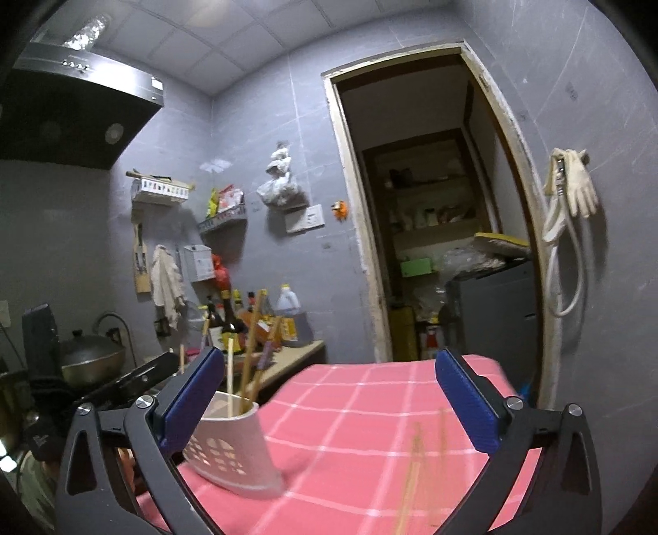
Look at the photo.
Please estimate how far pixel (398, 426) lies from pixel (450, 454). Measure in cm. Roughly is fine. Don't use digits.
eleven centimetres
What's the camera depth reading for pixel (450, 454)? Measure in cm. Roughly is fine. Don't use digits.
twenty-four centimetres
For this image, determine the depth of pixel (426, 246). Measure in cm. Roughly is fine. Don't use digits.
two hundred five centimetres
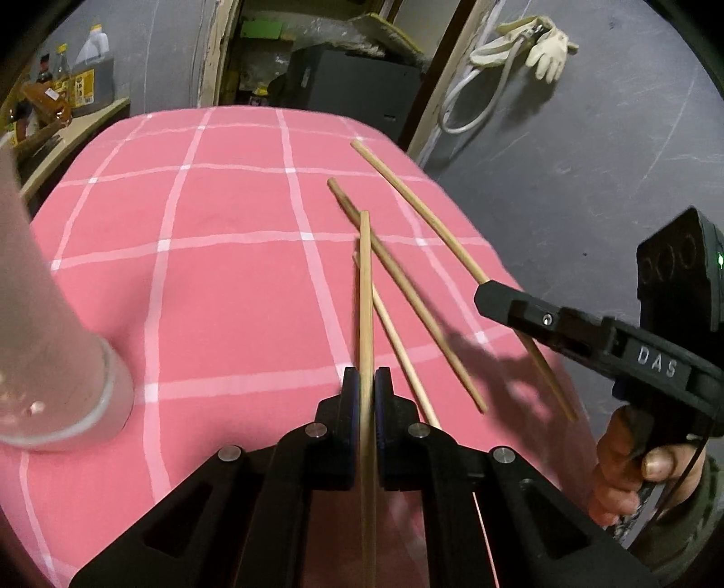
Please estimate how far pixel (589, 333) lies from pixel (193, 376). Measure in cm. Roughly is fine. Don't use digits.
eighteen centimetres
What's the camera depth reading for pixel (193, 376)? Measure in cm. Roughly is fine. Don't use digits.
twelve centimetres
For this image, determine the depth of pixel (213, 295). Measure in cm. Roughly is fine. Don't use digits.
fifteen centimetres
